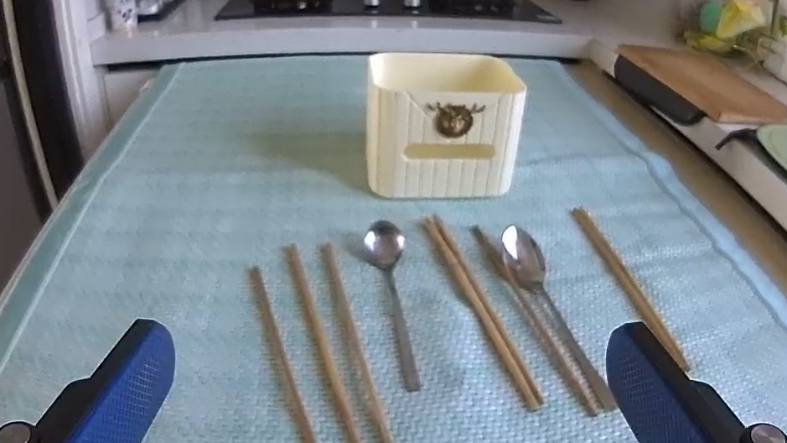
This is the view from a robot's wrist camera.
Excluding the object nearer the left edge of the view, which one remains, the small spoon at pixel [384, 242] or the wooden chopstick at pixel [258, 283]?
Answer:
the small spoon
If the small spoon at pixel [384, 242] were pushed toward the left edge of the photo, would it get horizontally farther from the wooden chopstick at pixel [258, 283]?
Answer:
no
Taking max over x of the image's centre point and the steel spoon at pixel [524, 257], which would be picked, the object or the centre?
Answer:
the object
